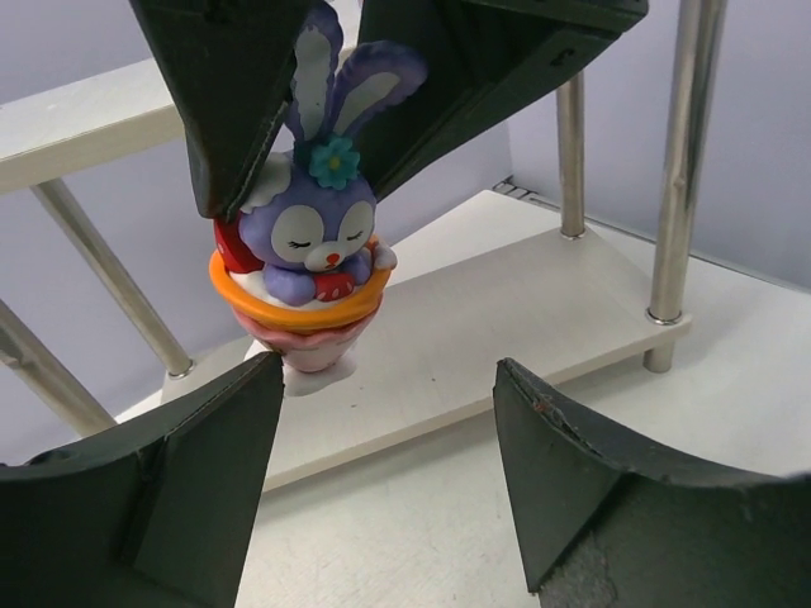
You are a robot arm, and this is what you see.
I need the approach-axis distance from the fingertips to the purple long-eared bunny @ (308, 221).
Answer: 0.7 centimeters.
How far apart sideways are the gripper tips and the purple long-eared bunny, and in what direction?
Answer: 1.7 centimeters left.
